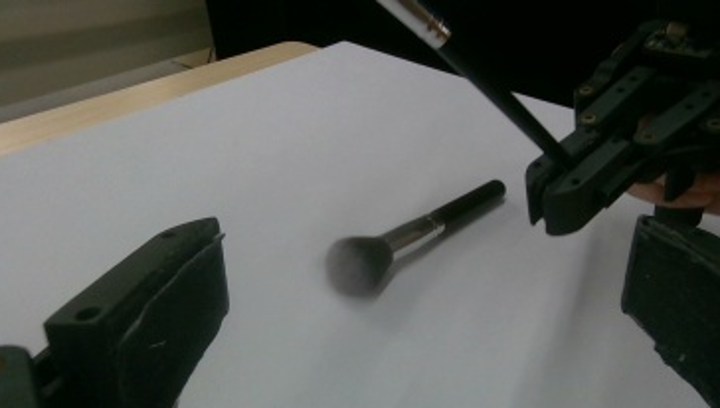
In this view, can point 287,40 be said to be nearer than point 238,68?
No

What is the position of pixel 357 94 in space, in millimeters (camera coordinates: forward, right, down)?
(486, -3, -124)

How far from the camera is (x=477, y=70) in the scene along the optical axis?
10.9 centimetres

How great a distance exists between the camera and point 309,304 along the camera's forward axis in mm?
246

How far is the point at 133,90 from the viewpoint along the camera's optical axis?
0.50 m

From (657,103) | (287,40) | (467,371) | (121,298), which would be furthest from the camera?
(287,40)

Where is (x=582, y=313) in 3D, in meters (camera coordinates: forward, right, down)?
(0.251, 0.134, 0.066)

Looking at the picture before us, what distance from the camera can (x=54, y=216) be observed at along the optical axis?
11.47 inches

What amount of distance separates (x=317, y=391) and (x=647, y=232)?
169 millimetres

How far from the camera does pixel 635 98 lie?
18.0 centimetres

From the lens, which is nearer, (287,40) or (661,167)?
(661,167)

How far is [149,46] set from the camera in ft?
5.15

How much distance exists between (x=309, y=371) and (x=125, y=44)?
5.334 ft

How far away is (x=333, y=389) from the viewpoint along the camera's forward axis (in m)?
0.21

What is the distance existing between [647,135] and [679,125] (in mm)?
11

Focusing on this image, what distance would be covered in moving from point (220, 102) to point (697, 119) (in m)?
0.40

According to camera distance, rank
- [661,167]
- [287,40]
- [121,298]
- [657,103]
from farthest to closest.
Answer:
1. [287,40]
2. [657,103]
3. [661,167]
4. [121,298]

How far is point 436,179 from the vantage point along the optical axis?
1.175 feet

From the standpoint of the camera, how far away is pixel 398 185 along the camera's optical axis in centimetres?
34.7

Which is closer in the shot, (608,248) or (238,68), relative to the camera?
(608,248)

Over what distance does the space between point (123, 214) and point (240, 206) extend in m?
0.08

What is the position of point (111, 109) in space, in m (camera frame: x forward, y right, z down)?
(0.462, -0.260, -0.099)

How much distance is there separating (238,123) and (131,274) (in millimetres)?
361
